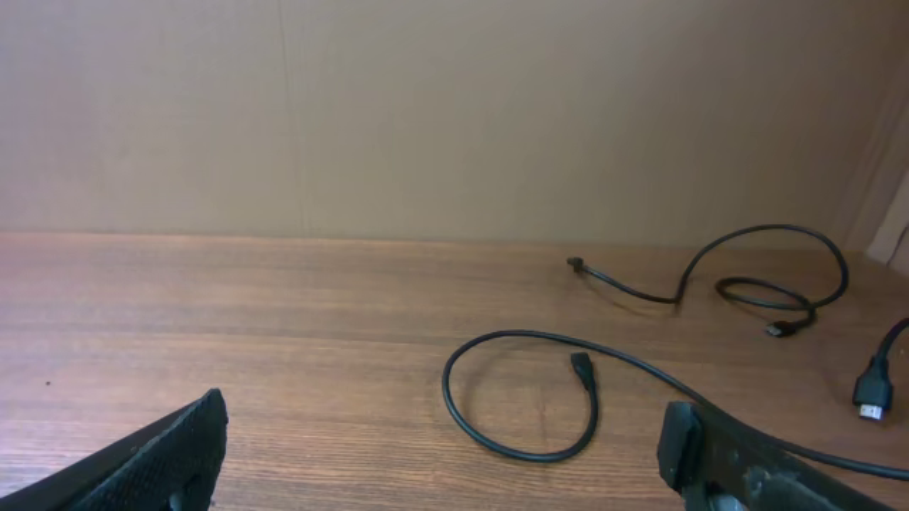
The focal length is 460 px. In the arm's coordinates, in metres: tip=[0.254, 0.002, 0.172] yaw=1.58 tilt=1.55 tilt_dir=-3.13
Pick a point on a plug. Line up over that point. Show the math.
Plug: pixel (872, 395)
Where the gripper would land: below the image
Gap right in the image ≈ 0.329 m
Gap up in the image ≈ 0.207 m
Image right, in the arm's axes = (cos(yaw), sin(yaw)) = (cos(1.58), sin(1.58)) = (-0.009, 1.000)
Image up, in the arm's axes = (-sin(yaw), cos(yaw)) = (-1.000, -0.009)
Move = gap right × image right + gap up × image up = 0.329 × (-0.009, 1.000) + 0.207 × (-1.000, -0.009) = (-0.210, 0.327) m
Goal = tip + move = (0.254, 0.002) + (-0.210, 0.327) = (0.044, 0.329) m
Distance to move = √((-0.210)² + 0.327²) = 0.389 m
Lined up before moving (within 0.02 m)? 0.389 ≥ 0.02, so no
